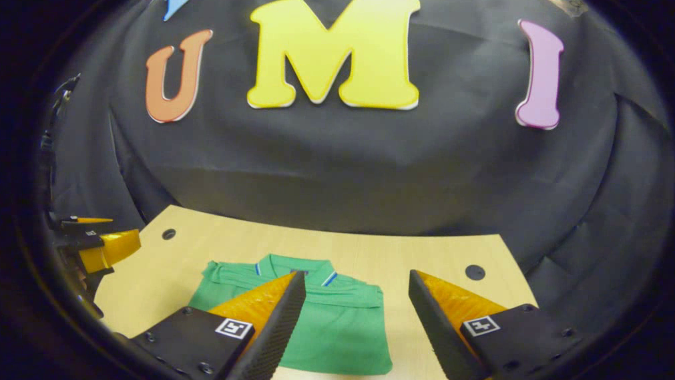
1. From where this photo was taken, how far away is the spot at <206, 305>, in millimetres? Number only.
316
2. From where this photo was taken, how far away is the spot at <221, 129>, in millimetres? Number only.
445
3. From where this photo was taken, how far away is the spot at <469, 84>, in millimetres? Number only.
301
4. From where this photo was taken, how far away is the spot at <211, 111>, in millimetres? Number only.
426
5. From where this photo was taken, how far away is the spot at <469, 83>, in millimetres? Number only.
299
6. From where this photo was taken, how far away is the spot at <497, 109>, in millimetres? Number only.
307
